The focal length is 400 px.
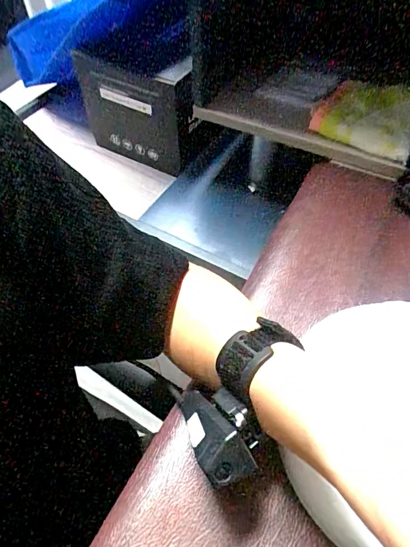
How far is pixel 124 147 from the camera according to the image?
0.75m

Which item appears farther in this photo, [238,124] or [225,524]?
[238,124]

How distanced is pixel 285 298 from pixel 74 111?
607 millimetres

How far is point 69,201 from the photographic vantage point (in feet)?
0.97

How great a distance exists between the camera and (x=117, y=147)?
762mm

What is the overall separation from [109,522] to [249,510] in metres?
0.10

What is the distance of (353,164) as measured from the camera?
20.74 inches

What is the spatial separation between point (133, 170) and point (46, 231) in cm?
45.5

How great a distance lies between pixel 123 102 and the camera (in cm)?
66.4

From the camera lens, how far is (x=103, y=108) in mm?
712

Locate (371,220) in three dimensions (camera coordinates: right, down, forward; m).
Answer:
(0.195, -0.062, 0.463)

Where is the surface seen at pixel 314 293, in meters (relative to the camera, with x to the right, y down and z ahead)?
(0.111, 0.020, 0.400)

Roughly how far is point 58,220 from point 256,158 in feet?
1.26

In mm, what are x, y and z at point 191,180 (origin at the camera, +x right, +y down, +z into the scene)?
(-24, -163, 695)

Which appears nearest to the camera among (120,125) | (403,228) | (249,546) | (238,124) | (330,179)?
(249,546)

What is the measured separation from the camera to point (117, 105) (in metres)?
0.68

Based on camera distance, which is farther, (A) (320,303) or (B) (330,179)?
(B) (330,179)

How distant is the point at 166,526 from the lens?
27.9 cm

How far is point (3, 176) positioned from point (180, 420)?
0.23m

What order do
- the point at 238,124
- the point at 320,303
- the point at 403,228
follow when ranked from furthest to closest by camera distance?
the point at 238,124 > the point at 403,228 > the point at 320,303

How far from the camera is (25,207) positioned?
0.30 m

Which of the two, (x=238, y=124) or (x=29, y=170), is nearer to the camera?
(x=29, y=170)

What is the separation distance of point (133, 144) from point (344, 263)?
47.3 cm
